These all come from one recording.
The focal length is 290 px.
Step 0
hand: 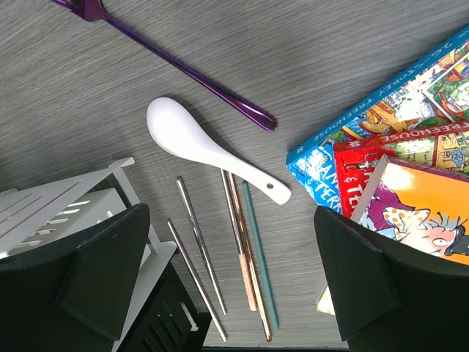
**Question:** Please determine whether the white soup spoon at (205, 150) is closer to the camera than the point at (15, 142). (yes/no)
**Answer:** Yes

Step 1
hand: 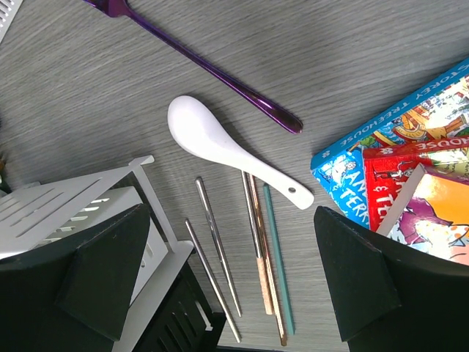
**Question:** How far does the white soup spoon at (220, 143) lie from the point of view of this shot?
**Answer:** Around 21.7 cm

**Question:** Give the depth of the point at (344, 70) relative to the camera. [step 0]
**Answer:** Around 19.2 cm

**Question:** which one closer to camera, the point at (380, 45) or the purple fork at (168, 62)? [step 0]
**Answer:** The point at (380, 45)

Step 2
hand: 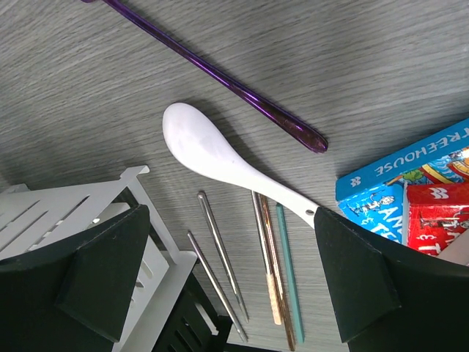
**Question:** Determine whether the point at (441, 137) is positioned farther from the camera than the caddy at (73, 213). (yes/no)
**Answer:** No

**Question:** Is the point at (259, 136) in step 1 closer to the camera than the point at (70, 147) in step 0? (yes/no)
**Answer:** Yes

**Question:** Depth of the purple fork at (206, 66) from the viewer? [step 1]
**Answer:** Around 20.6 cm

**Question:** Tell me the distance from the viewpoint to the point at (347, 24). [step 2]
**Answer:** Around 13.2 cm

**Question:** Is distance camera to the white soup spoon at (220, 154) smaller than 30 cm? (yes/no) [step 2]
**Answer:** Yes

